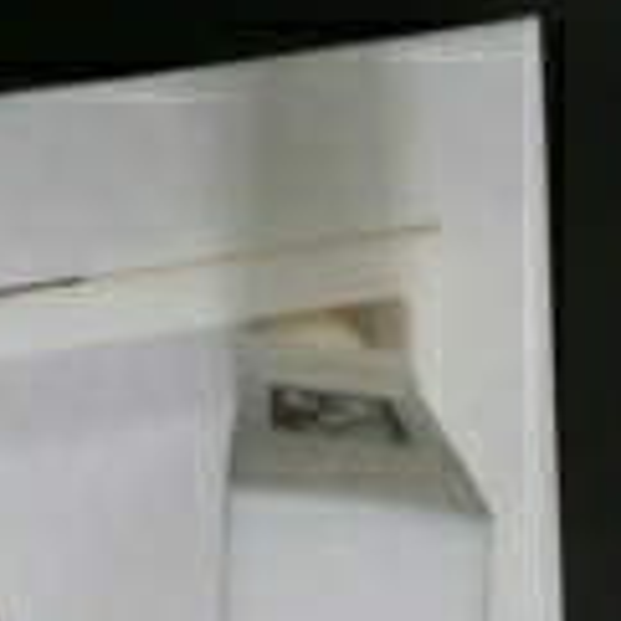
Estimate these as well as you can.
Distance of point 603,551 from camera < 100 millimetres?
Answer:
No
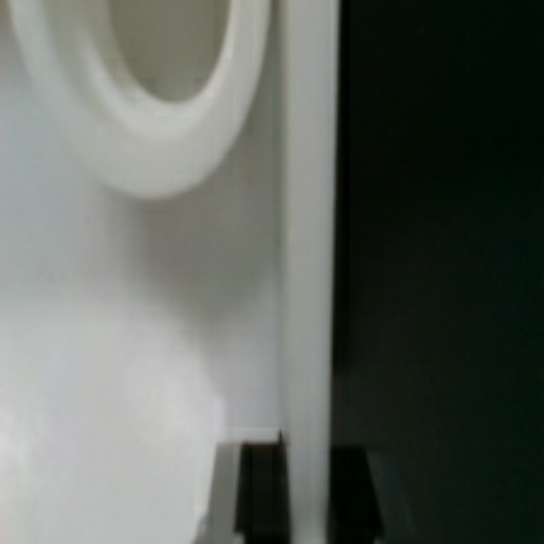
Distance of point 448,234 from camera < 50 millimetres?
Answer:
No
